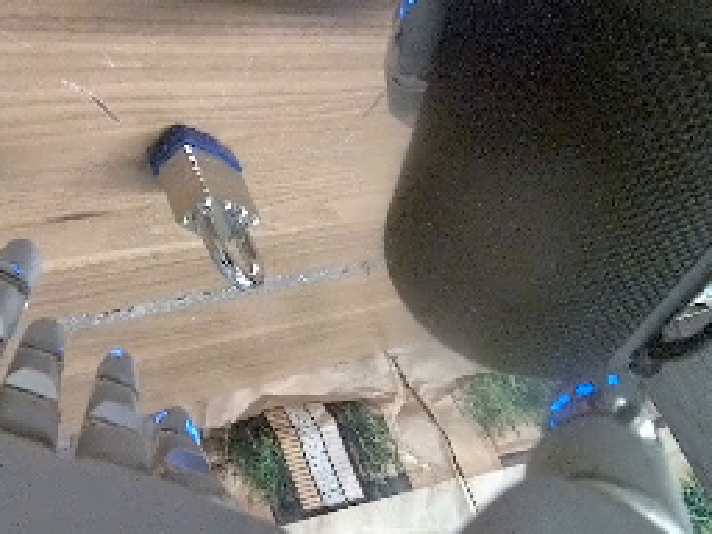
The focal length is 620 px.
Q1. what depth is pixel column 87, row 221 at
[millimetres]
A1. 307mm

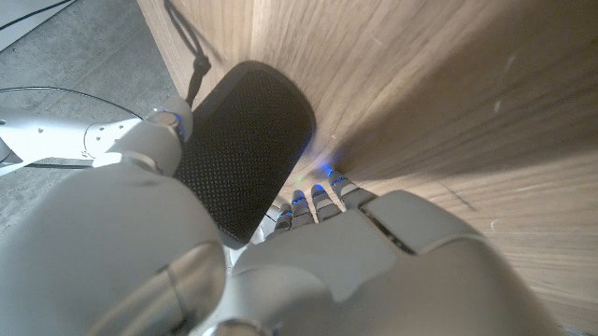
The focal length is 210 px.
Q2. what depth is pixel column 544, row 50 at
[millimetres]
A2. 67mm

